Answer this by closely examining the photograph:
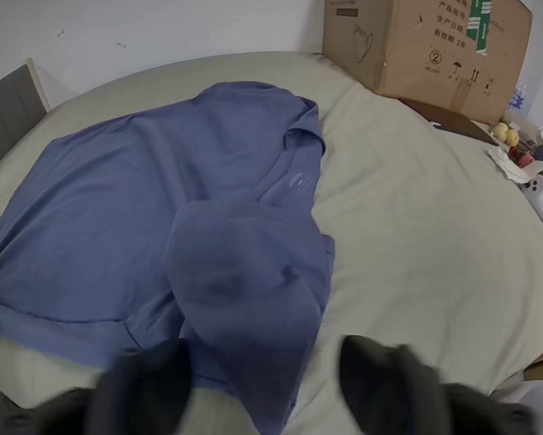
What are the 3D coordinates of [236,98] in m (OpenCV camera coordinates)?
(-0.057, -0.198, 0.349)

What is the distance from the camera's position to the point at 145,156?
0.956 ft

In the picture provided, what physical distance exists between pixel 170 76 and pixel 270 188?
694 millimetres

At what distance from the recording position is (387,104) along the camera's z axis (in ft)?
1.443

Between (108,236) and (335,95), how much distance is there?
489mm

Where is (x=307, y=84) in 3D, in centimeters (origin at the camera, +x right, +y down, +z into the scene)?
(8.7, -32.3, 49.5)

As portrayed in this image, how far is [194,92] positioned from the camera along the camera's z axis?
1.567ft

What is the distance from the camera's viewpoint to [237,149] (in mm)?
289

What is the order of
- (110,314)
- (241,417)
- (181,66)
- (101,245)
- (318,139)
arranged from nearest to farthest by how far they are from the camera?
(241,417) → (110,314) → (101,245) → (318,139) → (181,66)

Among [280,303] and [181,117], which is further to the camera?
[181,117]

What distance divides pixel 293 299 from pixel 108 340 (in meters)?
0.151

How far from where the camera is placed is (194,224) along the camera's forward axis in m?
0.205

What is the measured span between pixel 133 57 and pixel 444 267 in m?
1.315

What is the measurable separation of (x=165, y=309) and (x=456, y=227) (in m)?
0.309

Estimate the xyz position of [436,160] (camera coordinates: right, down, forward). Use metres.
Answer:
(0.261, -0.097, 0.300)

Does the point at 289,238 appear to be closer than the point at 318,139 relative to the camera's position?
Yes

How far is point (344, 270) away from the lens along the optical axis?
18.2 cm

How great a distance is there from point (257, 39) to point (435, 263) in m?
1.093

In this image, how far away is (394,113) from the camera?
40.7cm

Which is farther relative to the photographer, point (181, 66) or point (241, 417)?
point (181, 66)

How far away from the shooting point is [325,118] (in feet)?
1.182

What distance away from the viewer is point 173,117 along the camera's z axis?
0.356m

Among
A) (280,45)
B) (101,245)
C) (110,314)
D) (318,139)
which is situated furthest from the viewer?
(280,45)
